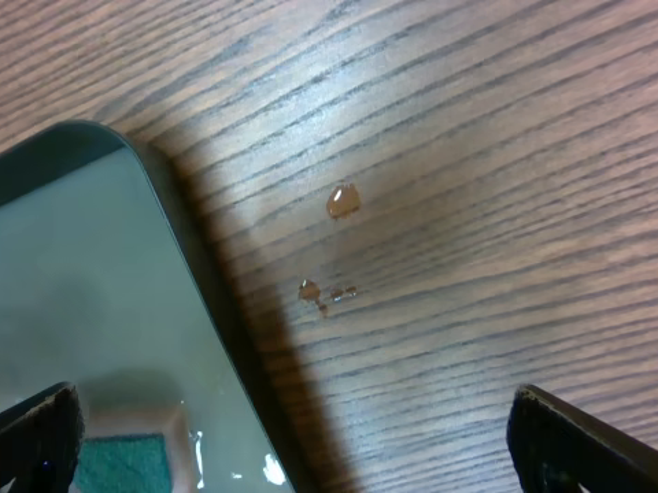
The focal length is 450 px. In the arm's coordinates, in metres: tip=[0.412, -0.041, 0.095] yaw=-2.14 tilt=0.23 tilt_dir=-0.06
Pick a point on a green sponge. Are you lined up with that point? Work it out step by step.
Green sponge: at (122, 460)
Where the gripper would land: (320, 273)
Gap right in the image ≈ -0.083 m
Gap up in the image ≈ -0.080 m
Image right, in the arm's axes = (cos(yaw), sin(yaw)) = (cos(-2.14), sin(-2.14)) = (-0.539, -0.842)
Image up, in the arm's axes = (-sin(yaw), cos(yaw)) = (0.842, -0.539)
Move = gap right × image right + gap up × image up = -0.083 × (-0.539, -0.842) + (-0.080) × (0.842, -0.539) = (-0.023, 0.113) m
Target = tip + move = (0.412, -0.041) + (-0.023, 0.113) = (0.389, 0.072) m
Length of the move = √((-0.023)² + 0.113²) = 0.115 m
Lined up (within 0.02 m)? 0.115 ≥ 0.02, so no
